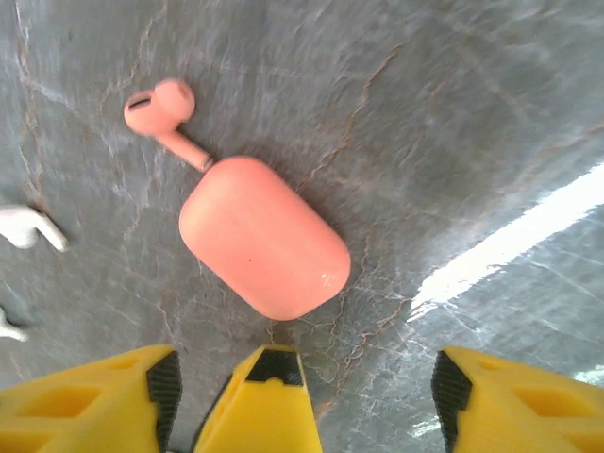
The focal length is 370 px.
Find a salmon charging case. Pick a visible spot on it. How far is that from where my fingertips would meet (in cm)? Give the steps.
Where the fingertips would meet: at (307, 362), depth ≈ 9.3 cm
Salmon charging case: at (248, 226), depth ≈ 11.7 cm
Forward = object depth − fingertip depth = 11.7 − 9.3 = 2.4 cm
Right of the fingertips ≈ -1.8 cm
Down from the fingertips ≈ -3.4 cm
Straight-line distance = √(forward² + right² + down²) = √(2.4² + (-1.8)² + (-3.4)²) = 4.5 cm
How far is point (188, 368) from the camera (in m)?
0.204
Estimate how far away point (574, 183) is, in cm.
10.2
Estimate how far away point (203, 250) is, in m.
0.129
